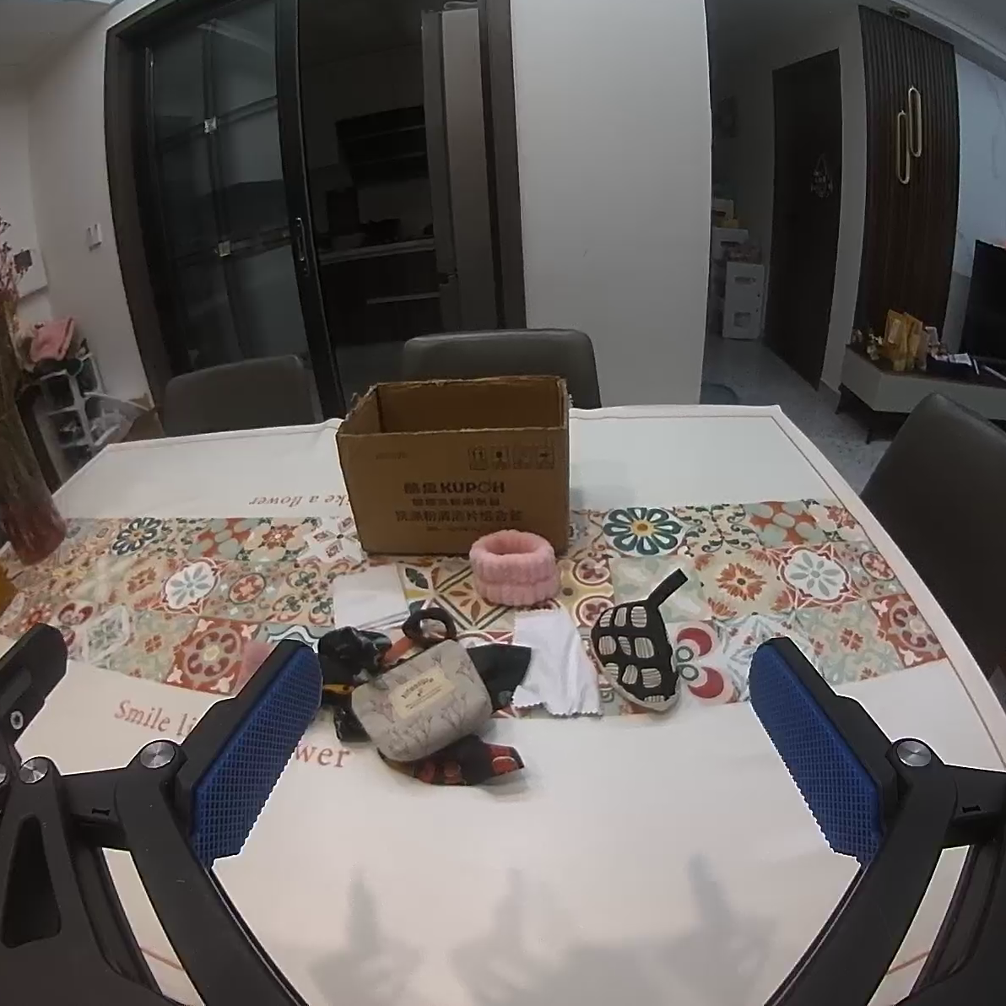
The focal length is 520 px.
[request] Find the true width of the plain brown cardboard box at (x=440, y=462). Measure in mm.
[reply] 224 millimeters
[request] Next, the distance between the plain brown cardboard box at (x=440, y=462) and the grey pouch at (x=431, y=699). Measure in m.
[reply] 0.223 meters
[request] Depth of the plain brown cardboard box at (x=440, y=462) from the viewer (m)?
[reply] 0.489 meters
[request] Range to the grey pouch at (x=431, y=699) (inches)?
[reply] 14.1 inches
